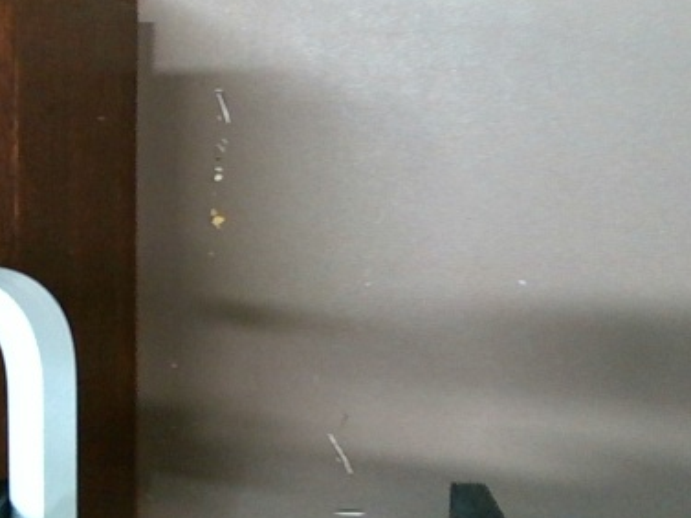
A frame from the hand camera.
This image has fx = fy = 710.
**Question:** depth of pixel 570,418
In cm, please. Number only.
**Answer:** 25.6

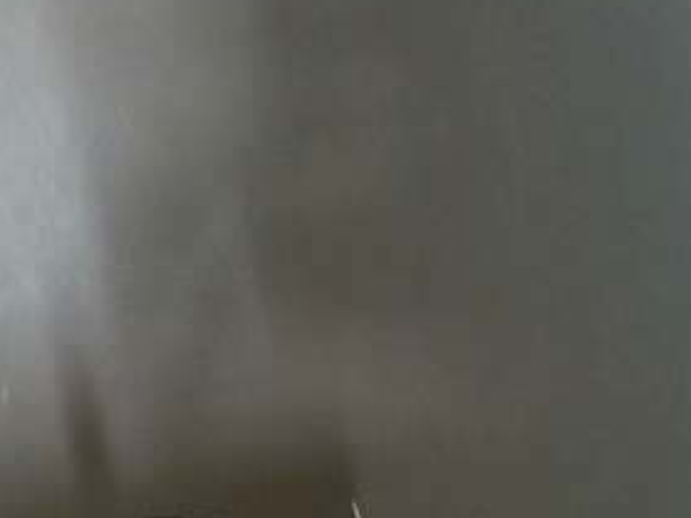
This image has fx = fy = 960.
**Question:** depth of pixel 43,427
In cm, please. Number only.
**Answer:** 27.2

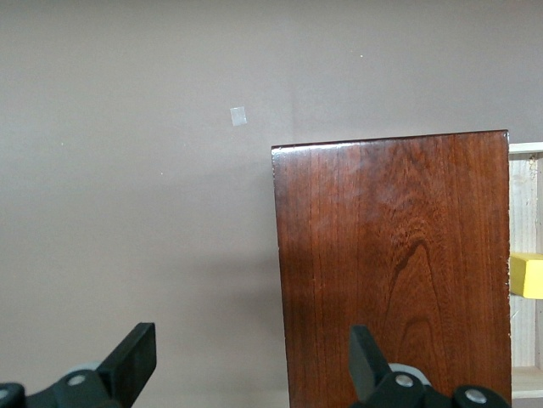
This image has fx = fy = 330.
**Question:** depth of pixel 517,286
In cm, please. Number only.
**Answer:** 40.8

